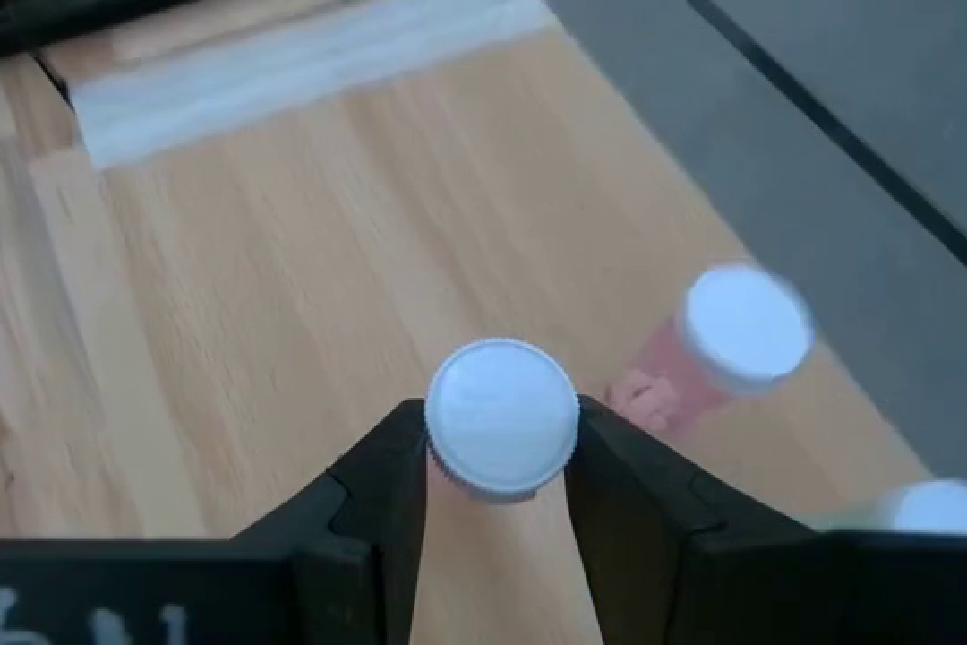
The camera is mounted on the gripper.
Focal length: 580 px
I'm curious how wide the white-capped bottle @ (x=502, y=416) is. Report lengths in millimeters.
approximately 26 mm
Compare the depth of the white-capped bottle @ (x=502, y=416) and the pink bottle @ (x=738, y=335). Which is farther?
the pink bottle
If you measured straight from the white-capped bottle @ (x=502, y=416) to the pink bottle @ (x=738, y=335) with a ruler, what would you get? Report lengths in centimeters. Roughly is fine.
approximately 6 cm
